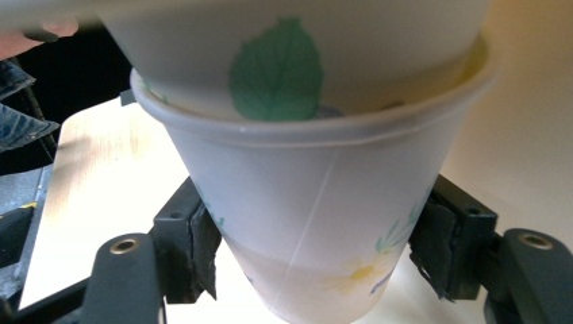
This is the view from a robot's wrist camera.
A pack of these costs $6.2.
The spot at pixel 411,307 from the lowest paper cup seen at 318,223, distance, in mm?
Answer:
about 127 mm
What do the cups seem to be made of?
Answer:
They seem to be made of paper.
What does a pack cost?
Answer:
A pack costs $6.2.
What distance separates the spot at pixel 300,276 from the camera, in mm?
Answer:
about 69 mm
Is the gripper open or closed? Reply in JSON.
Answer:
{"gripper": "partly open, with a jaw on either side of a cup"}
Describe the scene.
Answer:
Two pale cups with leaf and flower prints are seen up close, one sitting in or just above the other. Black gripper jaws are on either side of the lower cup, over a light surface. Part of a person is visible at the left edge.
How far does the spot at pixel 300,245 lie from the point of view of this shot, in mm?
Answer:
about 61 mm
